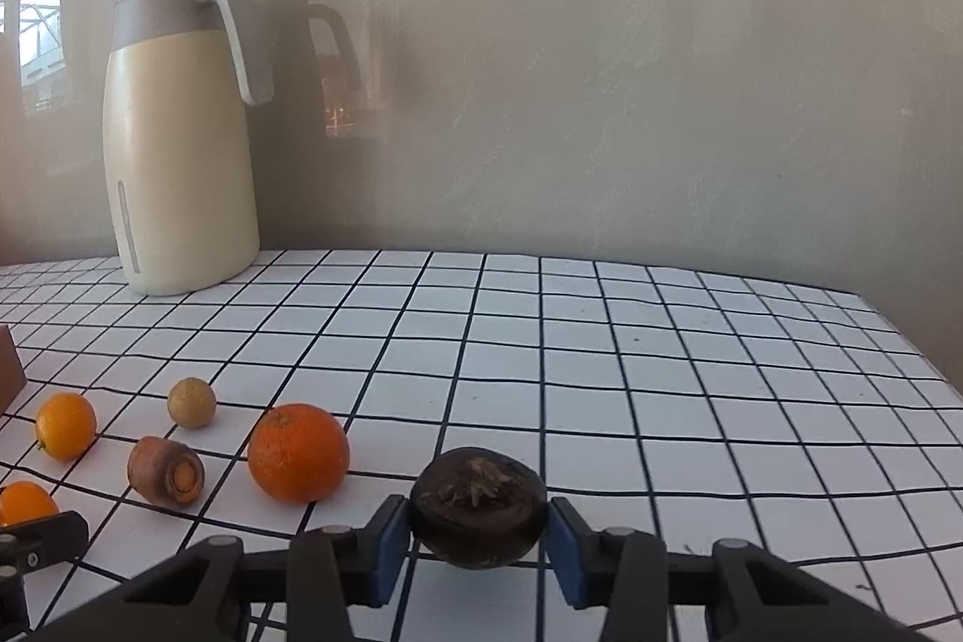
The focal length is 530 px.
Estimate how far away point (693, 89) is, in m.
0.384
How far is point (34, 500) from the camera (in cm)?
15.8
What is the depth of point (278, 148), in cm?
45.0
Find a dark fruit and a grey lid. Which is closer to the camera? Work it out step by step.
Dark fruit: at (477, 511), depth: about 13.7 cm
Grey lid: at (157, 7), depth: about 26.6 cm
Comparison: 13.7 < 26.6
Answer: dark fruit
